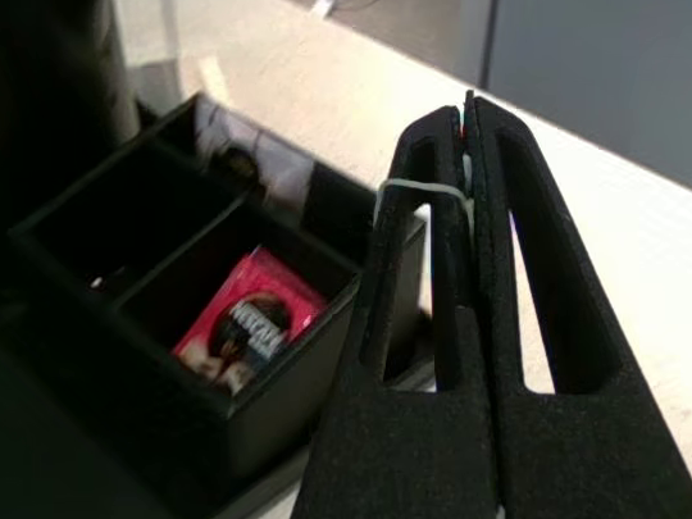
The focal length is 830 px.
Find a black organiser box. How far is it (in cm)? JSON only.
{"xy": [128, 247], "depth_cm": 45.3}
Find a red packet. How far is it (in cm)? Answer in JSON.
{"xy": [265, 305], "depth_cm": 37.9}
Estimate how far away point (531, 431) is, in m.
0.076
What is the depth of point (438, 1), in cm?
272.7
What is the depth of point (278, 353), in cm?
33.5
